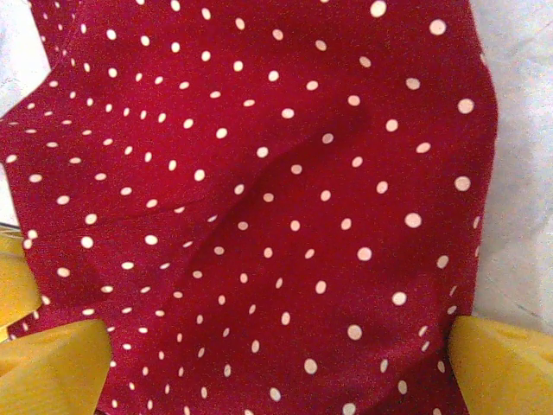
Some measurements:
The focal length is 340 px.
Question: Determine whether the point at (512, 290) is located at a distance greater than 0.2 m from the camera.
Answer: no

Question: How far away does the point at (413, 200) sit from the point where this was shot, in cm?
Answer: 9.0

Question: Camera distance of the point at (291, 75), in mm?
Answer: 110

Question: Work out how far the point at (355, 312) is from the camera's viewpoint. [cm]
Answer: 9.8

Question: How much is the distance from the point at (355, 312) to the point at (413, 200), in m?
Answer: 0.036

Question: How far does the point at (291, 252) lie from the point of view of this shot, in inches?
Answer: 4.5

